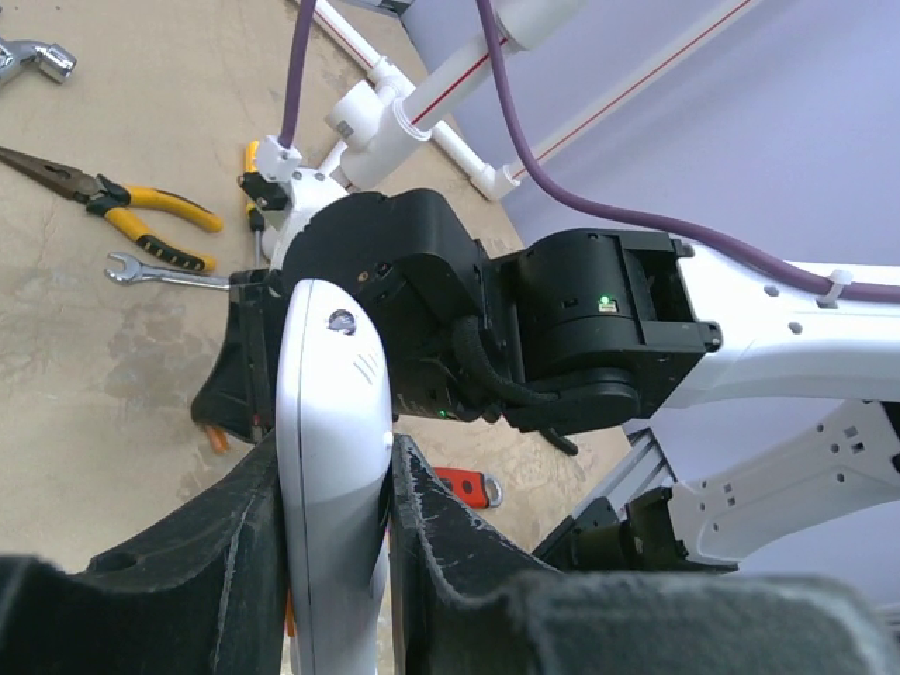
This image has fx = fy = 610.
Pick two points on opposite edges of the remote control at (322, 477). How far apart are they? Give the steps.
Physical span: about 1.9 cm
Endpoints: (280, 477), (386, 477)
Span in pixels = 386 - 280 = 106 px
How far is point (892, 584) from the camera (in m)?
0.693
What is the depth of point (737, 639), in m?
0.031
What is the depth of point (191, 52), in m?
0.567
